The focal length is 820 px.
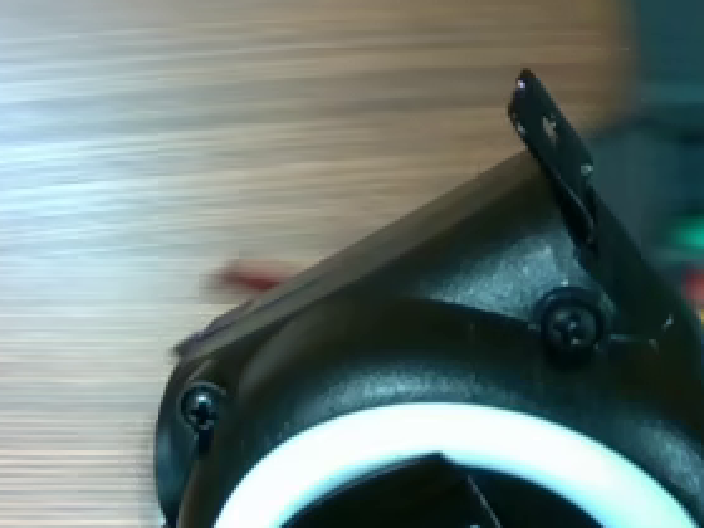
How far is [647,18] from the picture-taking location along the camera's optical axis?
0.19 m

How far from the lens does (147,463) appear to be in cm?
28.6

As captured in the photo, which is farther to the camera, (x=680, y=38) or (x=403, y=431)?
(x=680, y=38)

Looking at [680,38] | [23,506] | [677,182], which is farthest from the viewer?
[23,506]

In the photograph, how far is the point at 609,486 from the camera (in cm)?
6.8

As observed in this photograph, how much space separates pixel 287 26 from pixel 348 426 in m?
0.22

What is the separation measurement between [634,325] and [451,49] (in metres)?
0.21

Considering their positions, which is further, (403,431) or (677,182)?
(677,182)

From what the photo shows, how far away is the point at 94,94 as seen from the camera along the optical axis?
0.28 meters

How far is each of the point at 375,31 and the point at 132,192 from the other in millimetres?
95

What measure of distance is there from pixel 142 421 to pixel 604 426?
23.7 cm

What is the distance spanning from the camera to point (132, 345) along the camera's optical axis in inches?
11.17

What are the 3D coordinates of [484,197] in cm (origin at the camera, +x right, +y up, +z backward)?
(1.3, 0.6, -7.8)

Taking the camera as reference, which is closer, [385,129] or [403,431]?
[403,431]

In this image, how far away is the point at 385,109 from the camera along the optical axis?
0.27 metres

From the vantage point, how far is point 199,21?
27.3 centimetres

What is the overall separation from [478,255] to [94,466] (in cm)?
24.4

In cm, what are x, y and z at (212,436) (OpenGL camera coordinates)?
(-1.2, -1.5, -7.7)

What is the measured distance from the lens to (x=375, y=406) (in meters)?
0.07

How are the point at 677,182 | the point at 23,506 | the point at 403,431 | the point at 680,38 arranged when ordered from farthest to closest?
the point at 23,506 > the point at 677,182 > the point at 680,38 > the point at 403,431

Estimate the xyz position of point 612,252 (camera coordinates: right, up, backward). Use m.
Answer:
(0.024, 0.001, -0.073)

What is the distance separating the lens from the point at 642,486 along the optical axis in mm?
68
